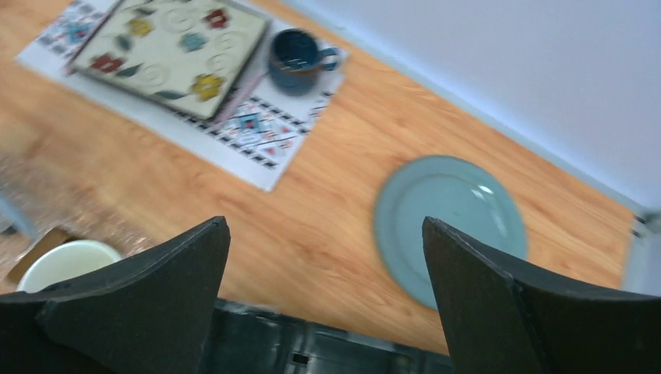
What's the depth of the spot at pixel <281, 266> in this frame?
0.42 meters
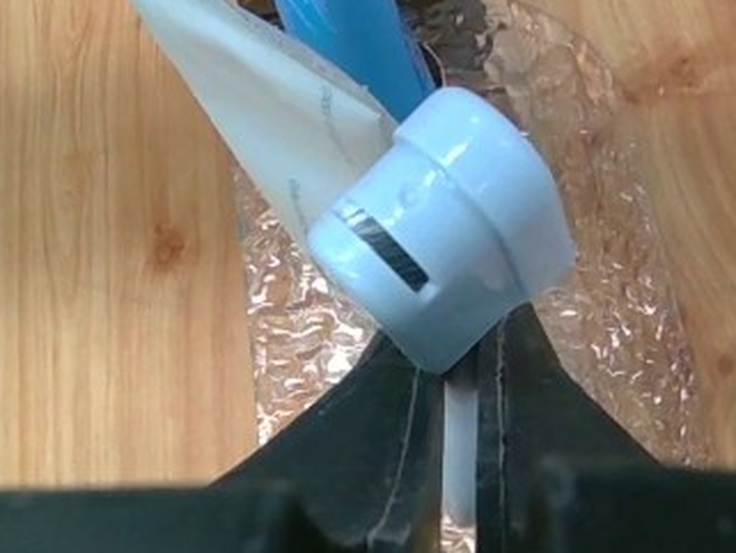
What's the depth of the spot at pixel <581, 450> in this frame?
0.09 meters
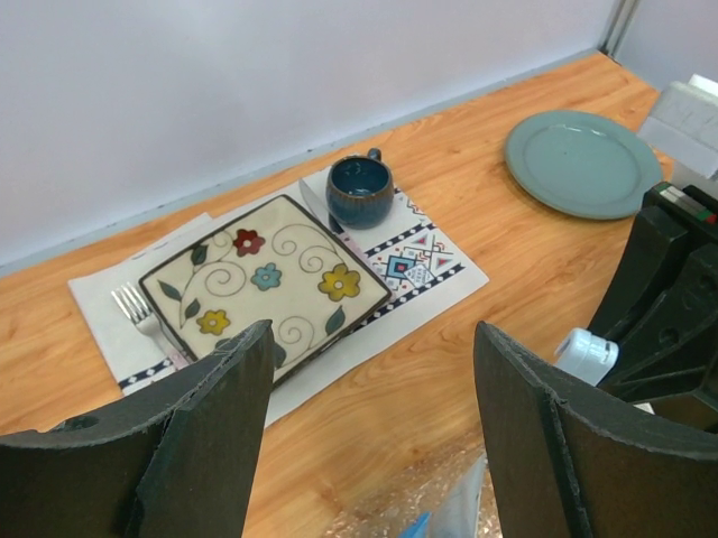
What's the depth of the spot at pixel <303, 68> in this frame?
0.64 meters
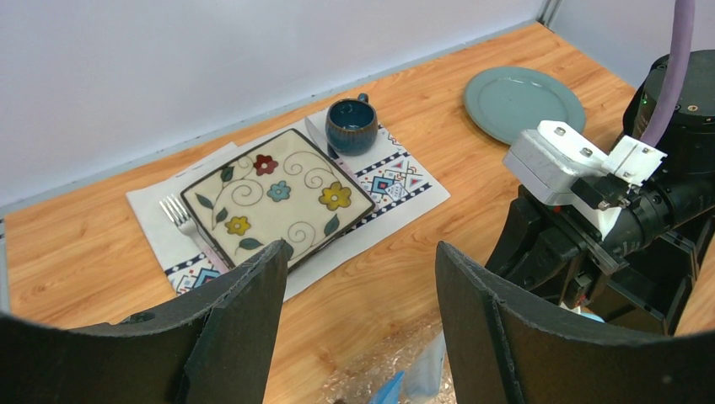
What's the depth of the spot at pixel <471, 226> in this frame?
0.55 meters
